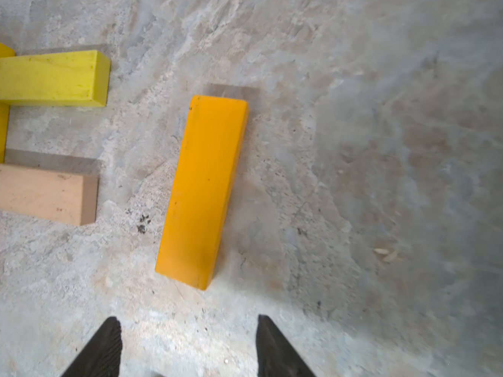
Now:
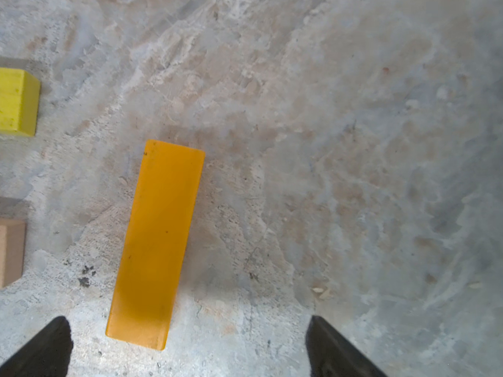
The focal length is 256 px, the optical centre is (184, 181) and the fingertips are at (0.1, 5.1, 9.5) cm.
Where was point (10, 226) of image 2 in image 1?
[85, 176]
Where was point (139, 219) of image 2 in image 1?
[184, 168]
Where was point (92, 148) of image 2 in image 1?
[149, 112]
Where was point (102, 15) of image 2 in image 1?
out of view
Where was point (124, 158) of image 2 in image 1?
[175, 119]
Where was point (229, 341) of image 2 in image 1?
[274, 297]
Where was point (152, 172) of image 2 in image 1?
[196, 125]
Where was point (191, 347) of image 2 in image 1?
[234, 298]
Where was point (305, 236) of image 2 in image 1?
[366, 190]
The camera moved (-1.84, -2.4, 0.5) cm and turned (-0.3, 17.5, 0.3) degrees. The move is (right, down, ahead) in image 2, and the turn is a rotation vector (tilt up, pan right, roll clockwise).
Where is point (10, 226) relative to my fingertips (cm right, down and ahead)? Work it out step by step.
In image 1: (85, 176)
Lens distortion: small, but non-square pixels can throw off triangulation
Depth by eye ≈ 12.9 cm
Right of the camera ≈ -8.8 cm
Down from the camera ≈ 2.1 cm
From the fingertips = (right, down, depth) − fingertips = (-8.8, 2.1, 12.9) − (0.1, 5.1, 9.5) = (-8.9, -3.0, 3.4) cm
Between the fingers? no
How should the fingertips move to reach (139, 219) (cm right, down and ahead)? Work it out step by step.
In image 1: (184, 168)
Lens distortion: small
With the camera's turn undone = (184, 168) rotated by (0.3, -17.5, -0.3) degrees = (103, 166)
Parallax in y = 166 − 219 = -53 px
Pixels from centre = 166 − 181 = -15 px
Depth = (focal length × move down − pixels from centre × move ahead) ÷ parallax = (256 × (-2.4) − (-15) × 0.5) ÷ (-53) = (-614.4 − (-7.5)) ÷ (-53) = -606.9 ÷ (-53) = 11.5 cm
Right of the camera = (x − centre x) × depth ÷ focal length = (139 − 184) × 11.5 ÷ 256 = -2.0 cm
Down from the camera = (y − centre y) × depth ÷ focal length = (219 − 181) × 11.5 ÷ 256 = 1.7 cm
From the fingertips = (right, down, depth) − fingertips = (-2.0, 1.7, 11.5) − (0.1, 5.1, 9.5) = (-2.1, -3.4, 2.0) cm
Between the fingers? no
